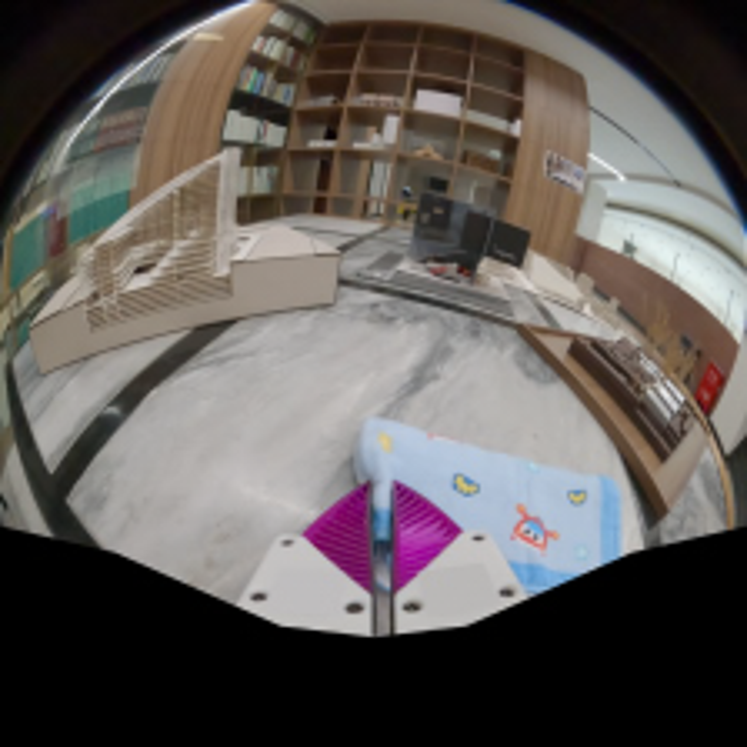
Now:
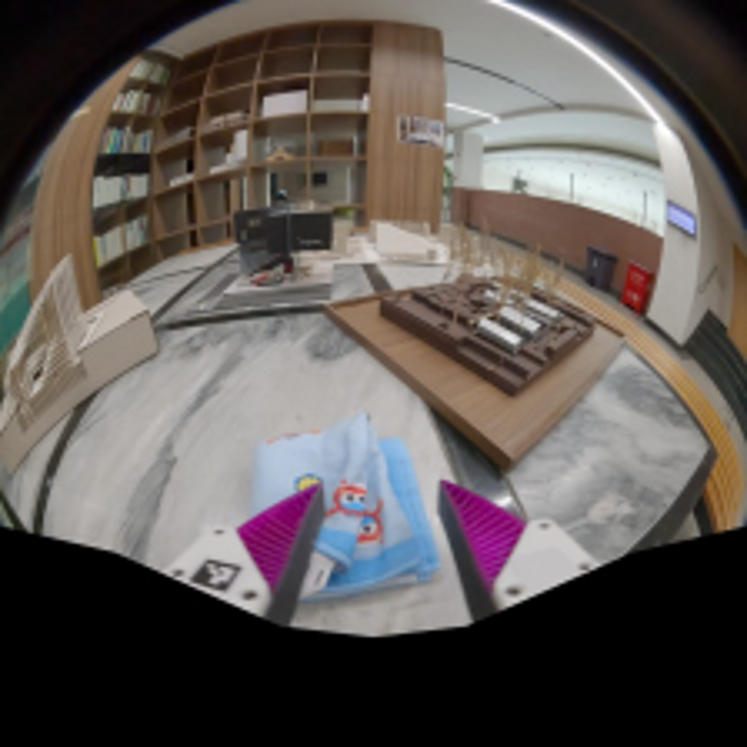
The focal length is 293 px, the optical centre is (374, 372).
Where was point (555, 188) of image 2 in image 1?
[660, 262]
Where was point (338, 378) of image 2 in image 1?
[555, 405]
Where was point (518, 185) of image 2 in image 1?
[628, 248]
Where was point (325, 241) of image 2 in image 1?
[518, 258]
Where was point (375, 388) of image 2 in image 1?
[584, 425]
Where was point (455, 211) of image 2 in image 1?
[569, 258]
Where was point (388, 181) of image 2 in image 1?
[527, 212]
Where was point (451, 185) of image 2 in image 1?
[572, 231]
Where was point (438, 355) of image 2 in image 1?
[618, 409]
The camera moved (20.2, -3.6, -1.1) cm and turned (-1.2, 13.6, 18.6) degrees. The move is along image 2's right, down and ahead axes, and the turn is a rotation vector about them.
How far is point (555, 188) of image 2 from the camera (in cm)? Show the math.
Same point in image 1: (660, 262)
Lens distortion: too large to triangulate
Estimated depth ≈ 398.0 cm
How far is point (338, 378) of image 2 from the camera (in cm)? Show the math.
Same point in image 1: (555, 405)
Lens distortion: too large to triangulate
Estimated depth ≈ 38.5 cm
